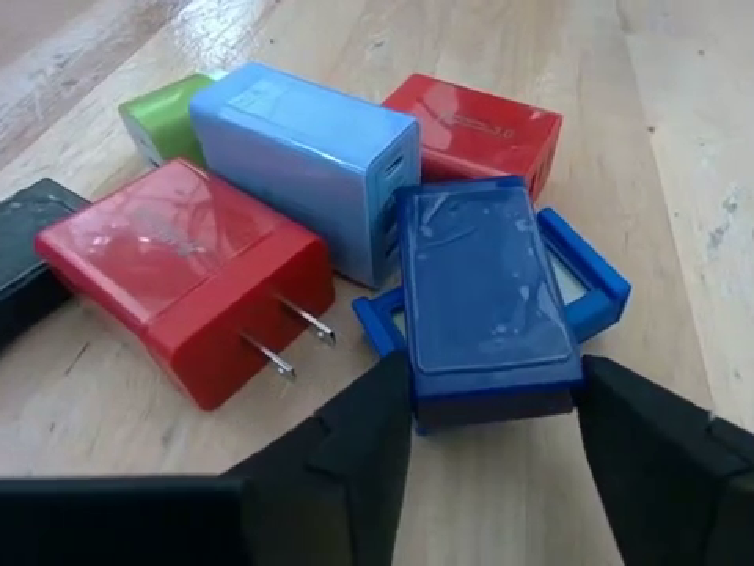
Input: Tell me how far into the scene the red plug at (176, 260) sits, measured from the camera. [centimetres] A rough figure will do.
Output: approx. 12cm
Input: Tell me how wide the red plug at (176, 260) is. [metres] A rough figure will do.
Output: approx. 0.06m
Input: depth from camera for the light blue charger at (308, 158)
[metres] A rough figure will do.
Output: approx. 0.12m
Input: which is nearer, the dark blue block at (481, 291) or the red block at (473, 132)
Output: the dark blue block
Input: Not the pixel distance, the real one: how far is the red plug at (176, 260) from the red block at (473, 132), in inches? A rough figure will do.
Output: approx. 4in
